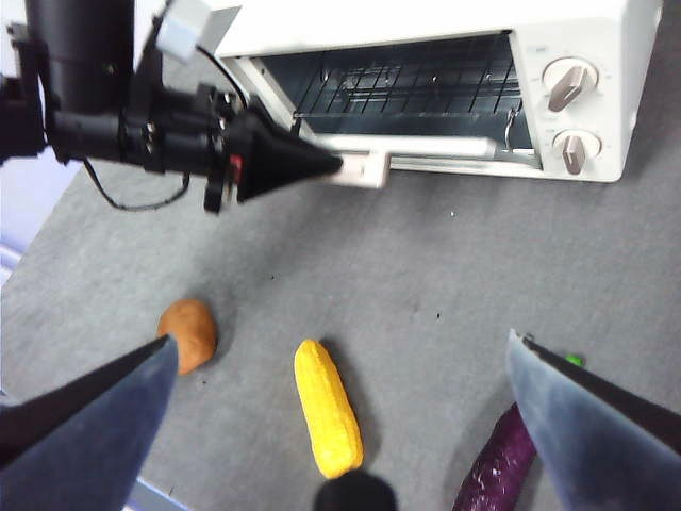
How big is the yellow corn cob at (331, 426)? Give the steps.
Real size: about 12.7 cm
Opposite edges: (311, 339), (343, 473)
Apparent size = sqrt((343 - 311)^2 + (473 - 339)^2) = 138 px
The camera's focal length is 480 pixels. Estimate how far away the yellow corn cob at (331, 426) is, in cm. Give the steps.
Distance = focal length * real size / apparent size = 480 * 12.7 / 138 = 44.2 cm
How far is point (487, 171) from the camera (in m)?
0.479
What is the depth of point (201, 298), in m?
0.611
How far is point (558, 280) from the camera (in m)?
0.430
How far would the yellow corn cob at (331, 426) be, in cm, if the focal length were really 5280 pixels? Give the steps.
Distance = focal length * real size / apparent size = 5280 * 12.7 / 138 = 485.9 cm
